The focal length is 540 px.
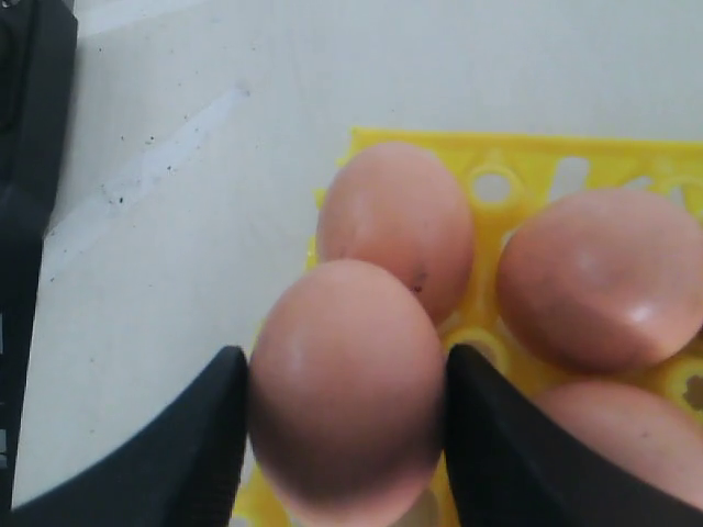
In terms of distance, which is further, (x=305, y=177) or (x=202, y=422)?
(x=305, y=177)

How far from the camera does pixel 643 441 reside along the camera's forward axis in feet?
0.329

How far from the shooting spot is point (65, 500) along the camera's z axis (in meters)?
0.066

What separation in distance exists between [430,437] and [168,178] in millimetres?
172

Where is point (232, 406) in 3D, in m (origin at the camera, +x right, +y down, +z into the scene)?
(-0.022, 0.031, 0.102)

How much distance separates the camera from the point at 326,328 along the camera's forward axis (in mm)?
98

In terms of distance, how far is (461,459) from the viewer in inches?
4.15

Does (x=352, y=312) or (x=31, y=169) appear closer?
(x=352, y=312)

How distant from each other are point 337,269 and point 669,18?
0.632 feet

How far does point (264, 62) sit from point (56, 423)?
0.555 feet

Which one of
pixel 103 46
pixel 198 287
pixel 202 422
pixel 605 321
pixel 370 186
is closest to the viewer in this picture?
pixel 202 422

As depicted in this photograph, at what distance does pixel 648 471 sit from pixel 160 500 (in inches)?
3.28

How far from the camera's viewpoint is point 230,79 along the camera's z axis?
0.814ft

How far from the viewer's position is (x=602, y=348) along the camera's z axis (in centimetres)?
11.2

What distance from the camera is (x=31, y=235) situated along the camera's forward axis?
0.742 feet

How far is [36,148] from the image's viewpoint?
8.89 inches

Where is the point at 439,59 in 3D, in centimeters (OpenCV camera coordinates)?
(3.8, -7.6, 22.9)
